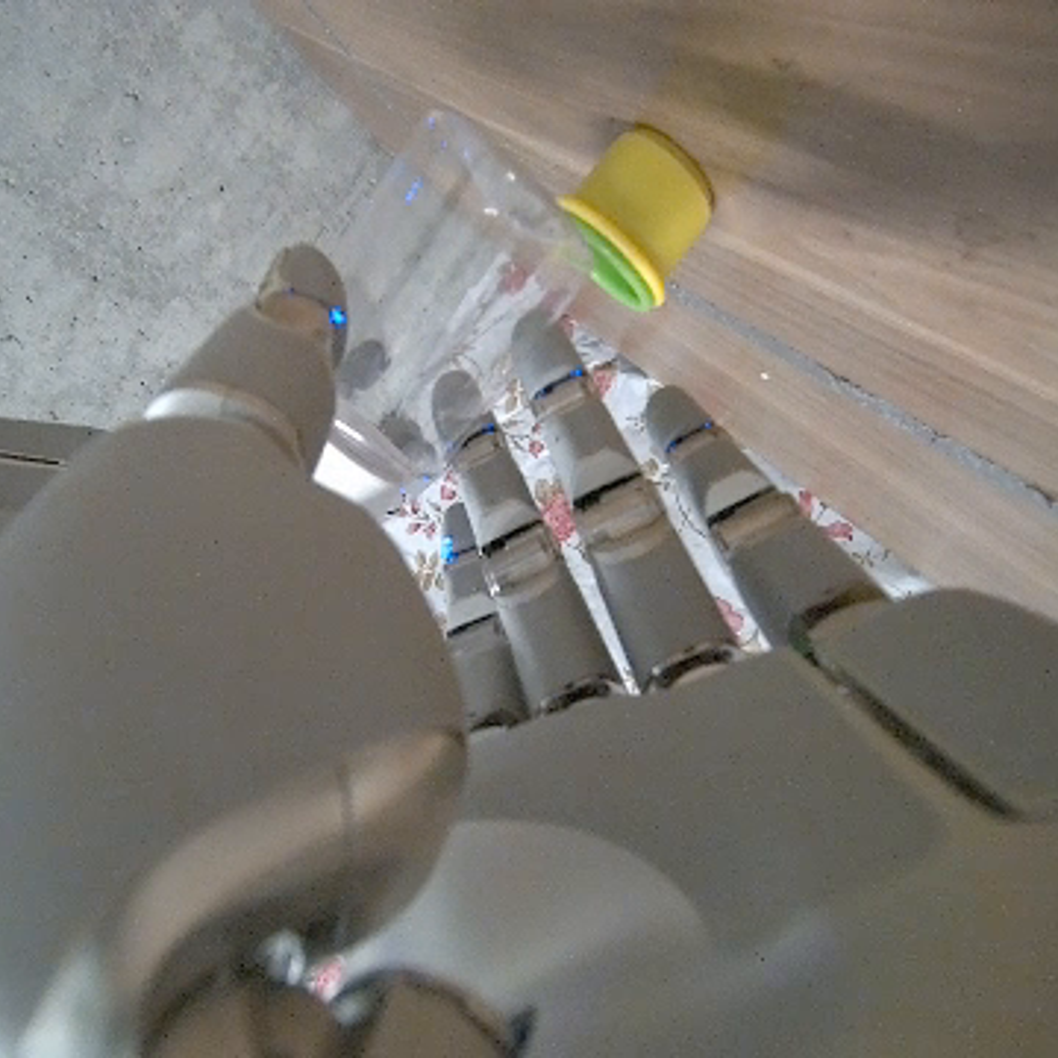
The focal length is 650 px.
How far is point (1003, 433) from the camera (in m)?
0.215
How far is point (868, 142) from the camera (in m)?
0.154
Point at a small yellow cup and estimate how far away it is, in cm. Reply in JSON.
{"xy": [636, 216], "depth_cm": 22.5}
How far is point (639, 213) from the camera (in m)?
0.225
